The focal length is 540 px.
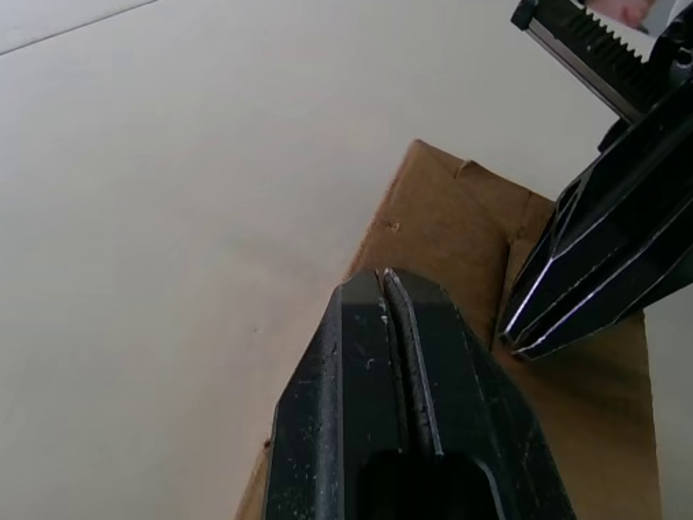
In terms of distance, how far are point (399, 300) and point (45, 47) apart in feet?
0.787

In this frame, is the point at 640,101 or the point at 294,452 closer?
the point at 294,452

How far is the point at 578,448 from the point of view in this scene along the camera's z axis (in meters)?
0.103

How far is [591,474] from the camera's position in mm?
100

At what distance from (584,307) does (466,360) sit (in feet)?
0.155

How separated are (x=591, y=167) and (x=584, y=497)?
0.215 ft

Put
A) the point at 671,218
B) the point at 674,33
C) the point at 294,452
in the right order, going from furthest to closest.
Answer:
the point at 674,33 → the point at 671,218 → the point at 294,452

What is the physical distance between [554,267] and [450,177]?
1.67 inches

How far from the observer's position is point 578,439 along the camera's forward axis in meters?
0.104

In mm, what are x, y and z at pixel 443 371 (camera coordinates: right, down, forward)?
(12, 13, 66)

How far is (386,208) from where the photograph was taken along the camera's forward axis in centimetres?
12.8

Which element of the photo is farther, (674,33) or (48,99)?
(48,99)

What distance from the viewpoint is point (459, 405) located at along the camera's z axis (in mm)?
62

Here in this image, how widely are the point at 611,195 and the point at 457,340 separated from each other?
6.0 centimetres

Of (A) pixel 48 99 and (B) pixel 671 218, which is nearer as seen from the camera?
(B) pixel 671 218

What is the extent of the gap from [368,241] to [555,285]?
0.129 ft

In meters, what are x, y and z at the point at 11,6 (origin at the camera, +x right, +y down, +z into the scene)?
(-0.166, -0.125, 0.254)

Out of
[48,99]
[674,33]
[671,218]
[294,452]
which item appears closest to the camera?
[294,452]

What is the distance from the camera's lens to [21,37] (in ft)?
0.784

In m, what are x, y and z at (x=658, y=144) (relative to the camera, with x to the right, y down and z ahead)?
(0.065, -0.024, 0.112)

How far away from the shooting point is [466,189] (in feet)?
0.456

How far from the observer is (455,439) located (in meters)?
0.058

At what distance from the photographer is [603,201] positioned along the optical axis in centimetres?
10.9
